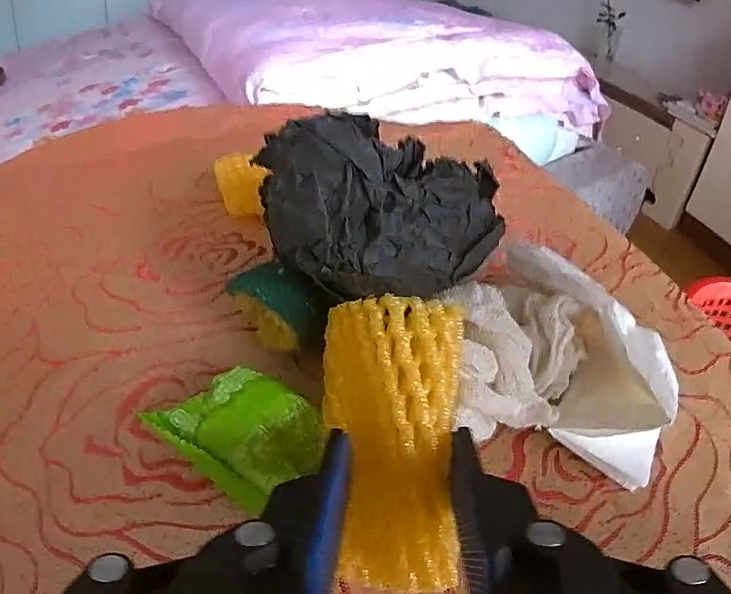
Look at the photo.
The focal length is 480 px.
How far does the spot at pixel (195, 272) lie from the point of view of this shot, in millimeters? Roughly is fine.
About 219 mm from the camera.
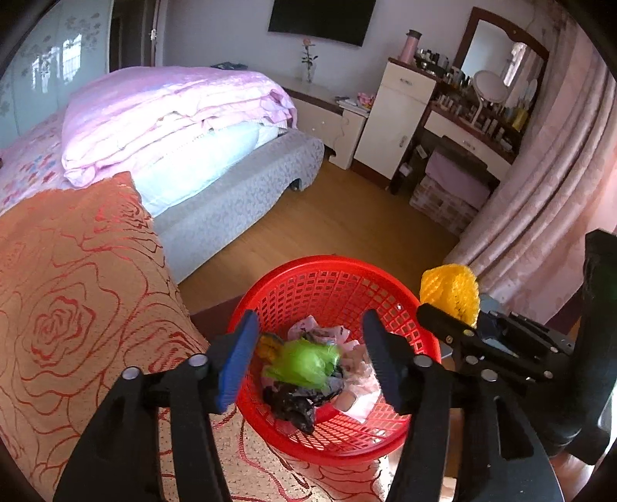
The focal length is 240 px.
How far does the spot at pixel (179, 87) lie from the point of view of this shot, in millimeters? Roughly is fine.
About 514 mm from the camera.
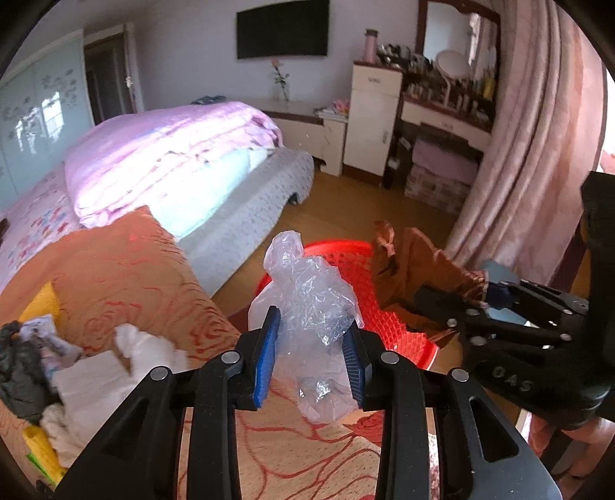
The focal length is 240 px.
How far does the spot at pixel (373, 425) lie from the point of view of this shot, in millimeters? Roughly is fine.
About 232 mm from the camera.
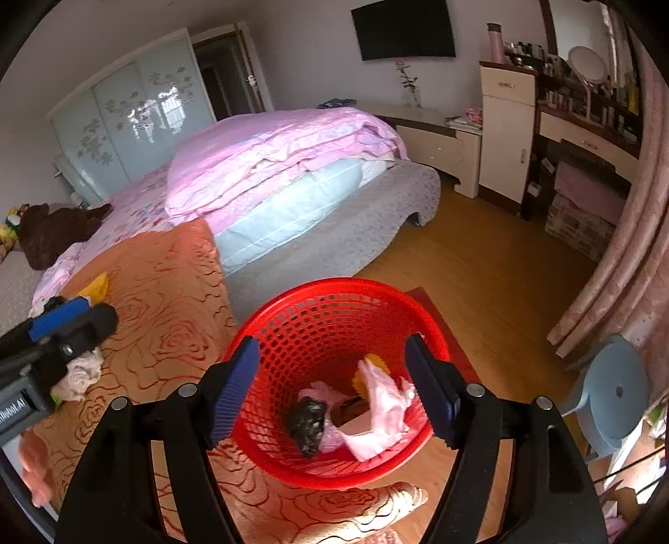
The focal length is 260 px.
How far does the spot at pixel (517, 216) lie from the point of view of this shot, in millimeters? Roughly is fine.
About 1092 mm from the camera.
